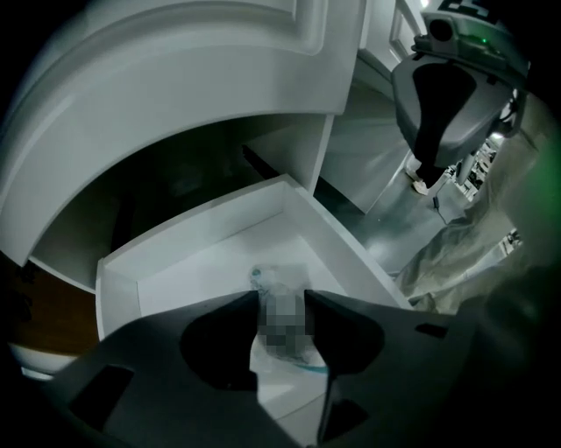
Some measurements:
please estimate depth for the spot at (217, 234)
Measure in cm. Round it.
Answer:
21 centimeters
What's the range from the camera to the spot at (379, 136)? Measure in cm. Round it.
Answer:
49 centimeters
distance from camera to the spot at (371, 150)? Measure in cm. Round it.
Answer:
56 centimeters
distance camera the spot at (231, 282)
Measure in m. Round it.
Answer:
0.19 meters
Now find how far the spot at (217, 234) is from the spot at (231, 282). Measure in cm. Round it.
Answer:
8 centimeters
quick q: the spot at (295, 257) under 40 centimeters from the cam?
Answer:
yes
